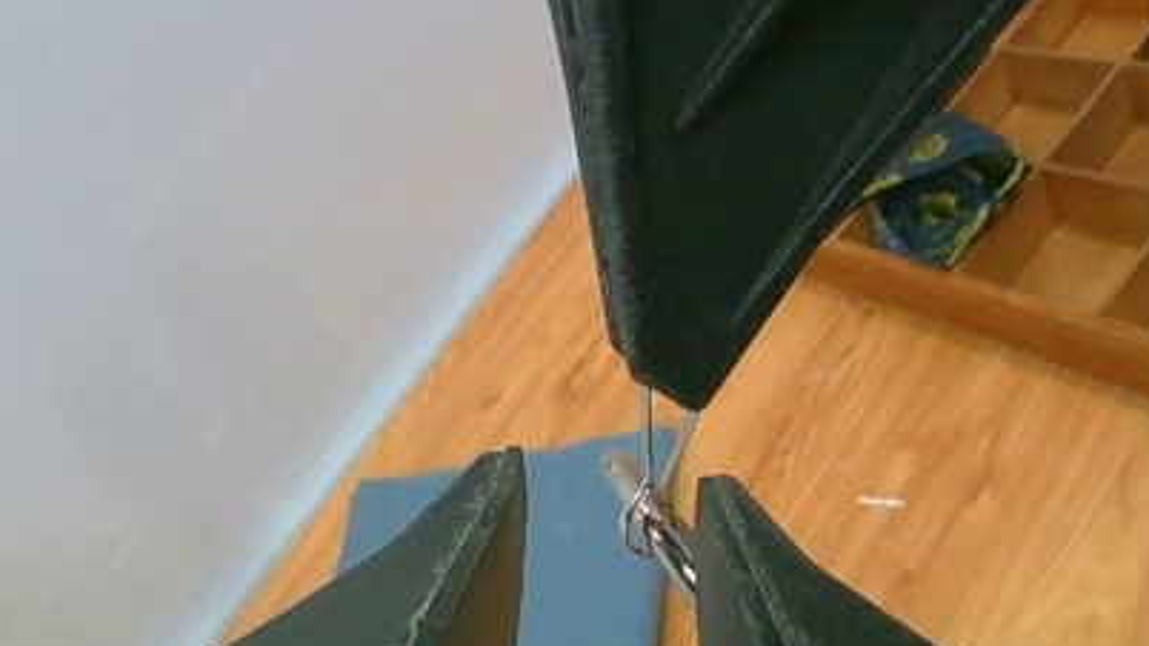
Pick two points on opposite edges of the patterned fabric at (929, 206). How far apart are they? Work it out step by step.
Physical span ≈ 8.3 cm
Opposite edges: (891, 250), (994, 134)
Span in pixels = √((994 - 891)² + (250 - 134)²) = 155 px
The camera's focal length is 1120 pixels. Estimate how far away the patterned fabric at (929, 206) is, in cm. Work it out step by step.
Depth = focal length × physical span / span in pixels = 1120 × 8.3 / 155 = 60.0 cm
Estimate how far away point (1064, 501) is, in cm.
53.2
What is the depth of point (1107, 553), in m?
0.51
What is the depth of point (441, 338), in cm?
89.2
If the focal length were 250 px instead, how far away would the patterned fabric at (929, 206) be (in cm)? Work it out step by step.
Depth = focal length × physical span / span in pixels = 250 × 8.3 / 155 = 13.4 cm
